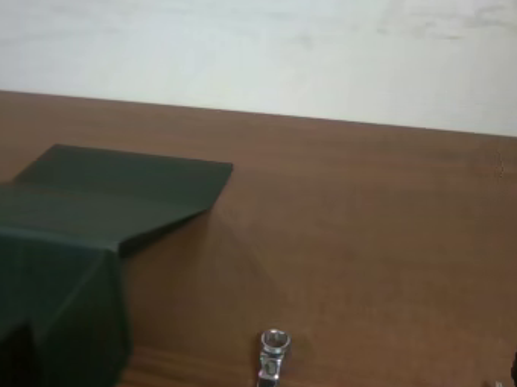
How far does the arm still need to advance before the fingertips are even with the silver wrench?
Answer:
around 17.3 cm
